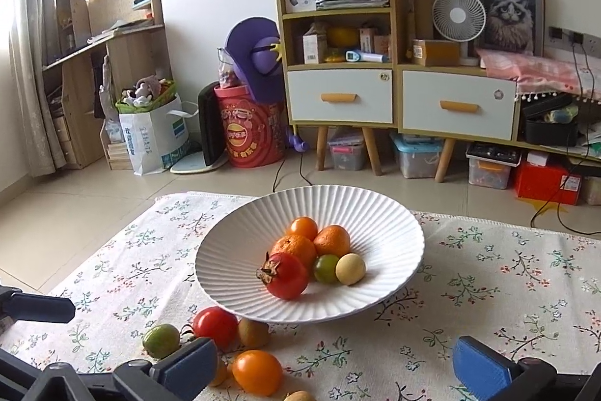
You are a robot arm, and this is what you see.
Query: Look at the white ribbed plate at x=386, y=225. Is the orange tomato at x=258, y=371 farther from the camera than that, or closer?
Result: Closer
Query: Is the width of the red tomato at x=287, y=274 larger than 70 millimetres? Write 1 for yes and 0 for no.
Result: 0
Query: Taking the white ribbed plate at x=386, y=225 as the fixed target, in which direction, right or left, must the orange tomato at x=258, y=371 travel within the frame?
Result: Right
Query: Seen from the wrist camera, is moving the white ribbed plate at x=386, y=225 toward the red tomato at x=287, y=274 a move to the right or to the left?
Result: Left
Query: As the frame is displayed, does the orange tomato at x=258, y=371 sit down or up from the white ribbed plate at x=386, y=225?
Result: Down
Query: To get to the red tomato at x=287, y=274, does the orange tomato at x=258, y=371 need to travel up or down in the frame?
Result: Up
